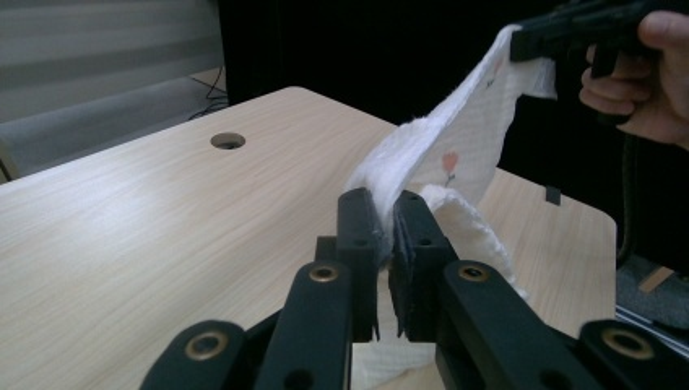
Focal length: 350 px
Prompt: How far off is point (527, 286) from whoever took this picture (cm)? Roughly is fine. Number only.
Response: 37

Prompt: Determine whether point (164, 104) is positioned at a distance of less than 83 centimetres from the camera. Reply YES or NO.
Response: NO

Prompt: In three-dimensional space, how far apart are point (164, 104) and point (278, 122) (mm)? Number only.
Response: 1556

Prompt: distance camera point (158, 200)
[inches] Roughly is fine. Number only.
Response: 15

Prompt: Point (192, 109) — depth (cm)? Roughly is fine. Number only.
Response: 185

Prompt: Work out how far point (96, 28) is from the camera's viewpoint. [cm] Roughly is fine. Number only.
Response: 126

